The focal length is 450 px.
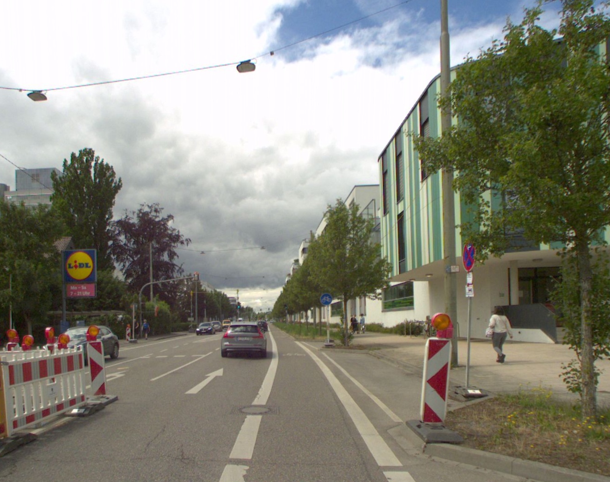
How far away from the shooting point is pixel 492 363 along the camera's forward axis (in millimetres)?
12563

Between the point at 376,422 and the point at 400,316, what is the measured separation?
32150 millimetres

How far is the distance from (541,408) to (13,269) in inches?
1209

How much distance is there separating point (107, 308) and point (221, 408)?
125 feet

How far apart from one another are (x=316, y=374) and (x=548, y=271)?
695 inches

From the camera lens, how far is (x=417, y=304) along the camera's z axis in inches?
1316

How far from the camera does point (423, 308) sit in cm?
3230

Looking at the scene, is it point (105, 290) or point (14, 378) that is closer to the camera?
point (14, 378)

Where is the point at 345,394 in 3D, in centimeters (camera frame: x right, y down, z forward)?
(75, 294, 855)

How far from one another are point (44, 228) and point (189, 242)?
36.6m

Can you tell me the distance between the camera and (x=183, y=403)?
7333mm

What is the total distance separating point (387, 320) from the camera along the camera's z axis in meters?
41.2

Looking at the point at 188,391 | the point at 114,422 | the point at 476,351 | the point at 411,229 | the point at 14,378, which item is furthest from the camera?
the point at 411,229

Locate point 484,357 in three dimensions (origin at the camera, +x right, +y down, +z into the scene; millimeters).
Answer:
(5222, 3484, 14002)

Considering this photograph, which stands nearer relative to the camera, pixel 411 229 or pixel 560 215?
pixel 560 215

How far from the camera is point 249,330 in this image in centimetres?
1687

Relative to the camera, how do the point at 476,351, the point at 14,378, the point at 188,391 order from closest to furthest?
the point at 14,378 → the point at 188,391 → the point at 476,351

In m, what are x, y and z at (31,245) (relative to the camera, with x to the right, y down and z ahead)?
(-19.05, 0.11, 28.88)

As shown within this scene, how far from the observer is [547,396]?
7751 millimetres

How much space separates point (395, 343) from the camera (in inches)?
911

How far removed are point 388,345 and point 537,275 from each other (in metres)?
7.90

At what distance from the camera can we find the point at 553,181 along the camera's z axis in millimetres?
6248

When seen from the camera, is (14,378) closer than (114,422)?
Yes
